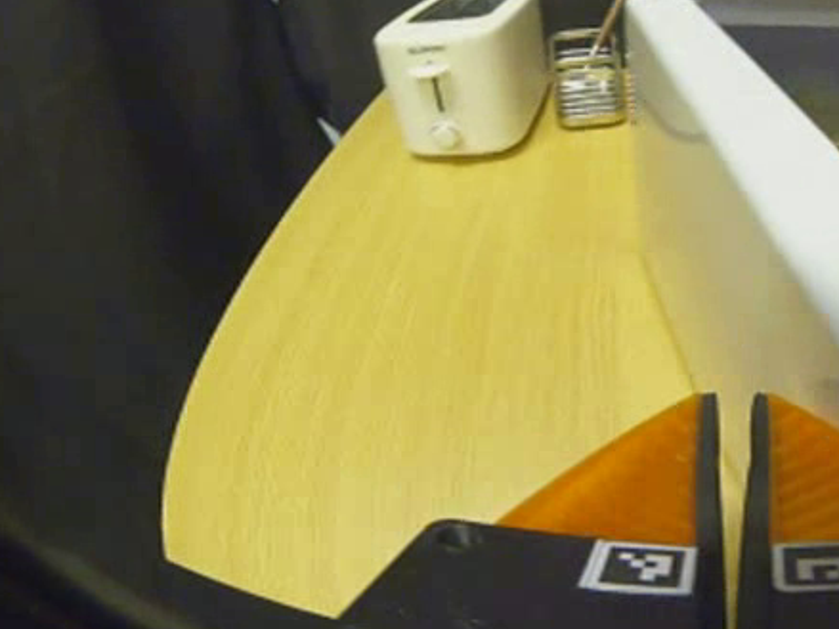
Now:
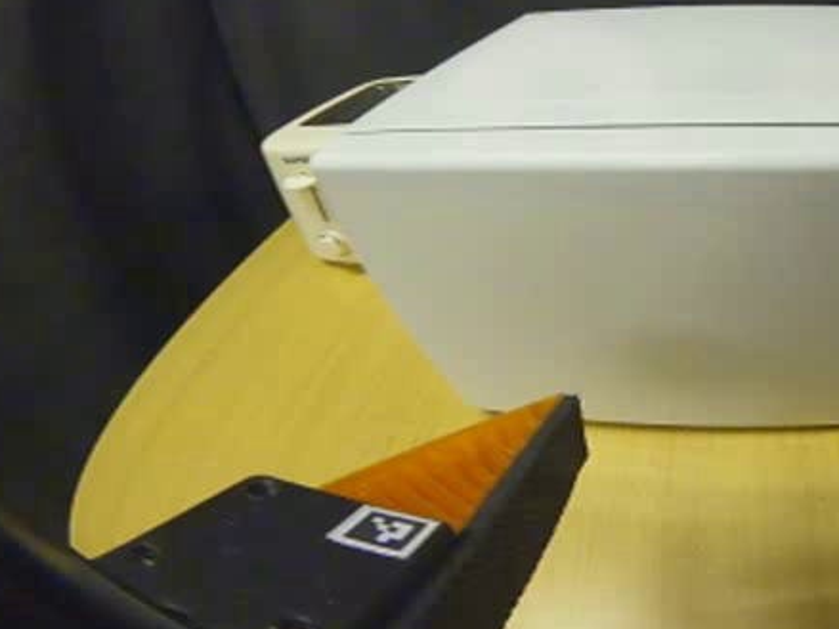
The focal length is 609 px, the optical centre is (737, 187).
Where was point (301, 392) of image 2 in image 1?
[451, 280]
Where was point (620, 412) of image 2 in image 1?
hidden
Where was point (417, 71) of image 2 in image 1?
out of view
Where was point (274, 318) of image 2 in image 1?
[384, 220]
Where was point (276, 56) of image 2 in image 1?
out of view
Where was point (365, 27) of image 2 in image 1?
out of view
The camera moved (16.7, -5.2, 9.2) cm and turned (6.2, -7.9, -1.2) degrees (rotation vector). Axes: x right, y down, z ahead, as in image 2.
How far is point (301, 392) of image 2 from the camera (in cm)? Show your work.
Match in image 1: (451, 280)
Lens distortion: too large to triangulate
Estimated depth ≈ 34.6 cm
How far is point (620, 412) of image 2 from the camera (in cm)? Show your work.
Match in image 1: hidden, so can't triangulate
Estimated depth ≈ 31.9 cm
